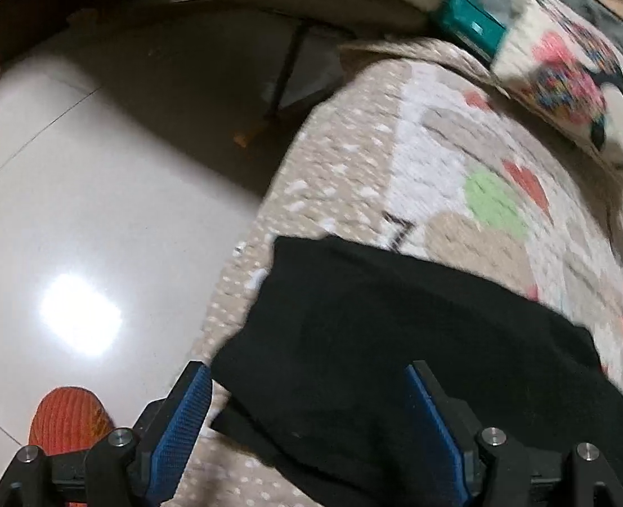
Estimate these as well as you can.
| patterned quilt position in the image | <451, 177> |
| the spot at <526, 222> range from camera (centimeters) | 31.3 |
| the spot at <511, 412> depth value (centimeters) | 16.5 |
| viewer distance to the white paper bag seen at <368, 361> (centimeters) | Not in view. |
